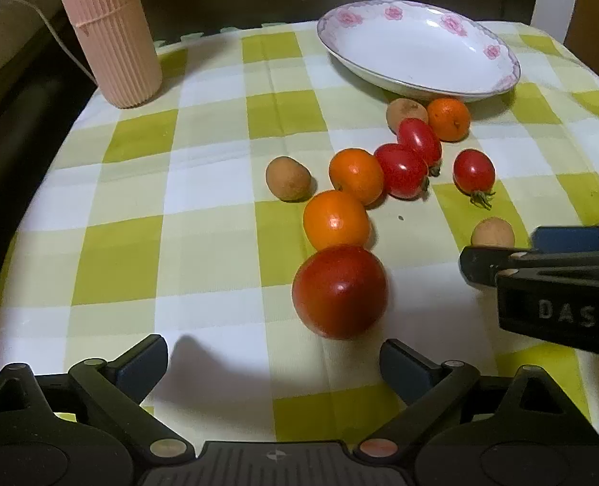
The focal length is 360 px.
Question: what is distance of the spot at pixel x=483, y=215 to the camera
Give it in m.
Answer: 0.207

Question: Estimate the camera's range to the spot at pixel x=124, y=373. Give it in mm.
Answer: 99

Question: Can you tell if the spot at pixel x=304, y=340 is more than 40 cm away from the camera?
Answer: nope

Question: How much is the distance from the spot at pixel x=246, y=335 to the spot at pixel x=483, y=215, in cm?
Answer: 16.1

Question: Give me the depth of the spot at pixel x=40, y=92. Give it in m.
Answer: 0.277

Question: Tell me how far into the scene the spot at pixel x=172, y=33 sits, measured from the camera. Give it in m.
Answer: 0.348

